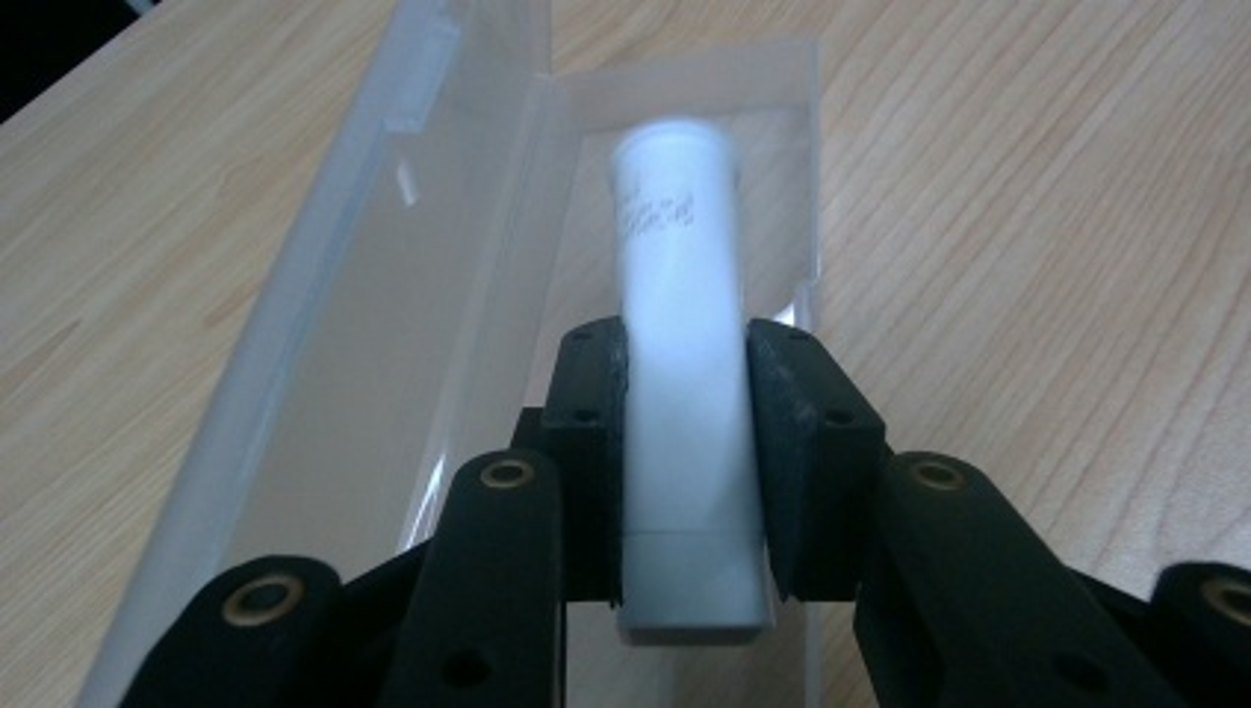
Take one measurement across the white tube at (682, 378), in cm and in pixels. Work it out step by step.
True span: about 1.8 cm
Opposite edges: (631, 379), (749, 378)
Span in the image = sqrt((749 - 631)^2 + (379 - 378)^2) = 118 px
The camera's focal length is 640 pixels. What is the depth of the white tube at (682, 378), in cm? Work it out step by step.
Depth = focal length * true span / span in the image = 640 * 1.8 / 118 = 9.8 cm
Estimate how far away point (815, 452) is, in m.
0.07
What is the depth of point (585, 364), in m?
0.09
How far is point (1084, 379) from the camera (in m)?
0.12
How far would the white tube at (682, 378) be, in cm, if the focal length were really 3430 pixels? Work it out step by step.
Depth = focal length * true span / span in the image = 3430 * 1.8 / 118 = 52.3 cm
